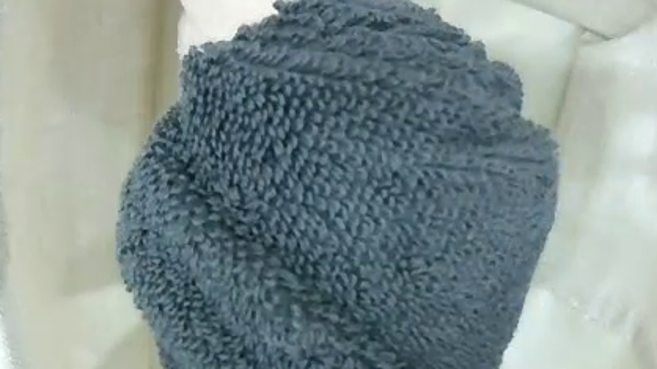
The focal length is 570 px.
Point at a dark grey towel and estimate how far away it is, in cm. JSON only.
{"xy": [340, 195], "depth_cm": 8.1}
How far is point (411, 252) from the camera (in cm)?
8.2
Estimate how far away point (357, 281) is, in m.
0.082
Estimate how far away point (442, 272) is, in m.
0.083
